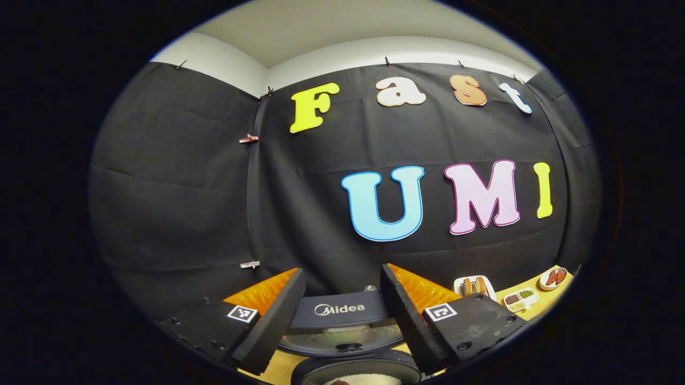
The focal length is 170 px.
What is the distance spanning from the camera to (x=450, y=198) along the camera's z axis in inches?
20.79

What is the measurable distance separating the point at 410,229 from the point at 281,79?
138.8cm

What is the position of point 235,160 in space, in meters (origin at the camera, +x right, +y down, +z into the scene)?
(-0.547, -0.202, 0.733)

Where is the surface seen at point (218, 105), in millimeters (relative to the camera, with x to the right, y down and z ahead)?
(-675, -555, 614)

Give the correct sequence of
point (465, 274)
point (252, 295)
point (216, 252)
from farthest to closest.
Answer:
point (216, 252), point (465, 274), point (252, 295)

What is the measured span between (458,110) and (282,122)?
903mm

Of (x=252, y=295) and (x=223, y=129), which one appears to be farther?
(x=223, y=129)

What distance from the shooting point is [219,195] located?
0.619m

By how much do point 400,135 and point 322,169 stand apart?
0.364 metres

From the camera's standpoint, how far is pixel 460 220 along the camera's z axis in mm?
502

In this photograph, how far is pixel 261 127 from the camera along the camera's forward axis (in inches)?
35.34

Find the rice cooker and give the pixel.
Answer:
[340, 310]

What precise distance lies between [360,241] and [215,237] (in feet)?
1.988

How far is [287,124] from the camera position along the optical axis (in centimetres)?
82.4

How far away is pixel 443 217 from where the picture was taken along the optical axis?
0.528 metres

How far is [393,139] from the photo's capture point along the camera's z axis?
24.69 inches

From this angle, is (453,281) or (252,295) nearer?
(252,295)

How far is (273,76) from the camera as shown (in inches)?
39.55
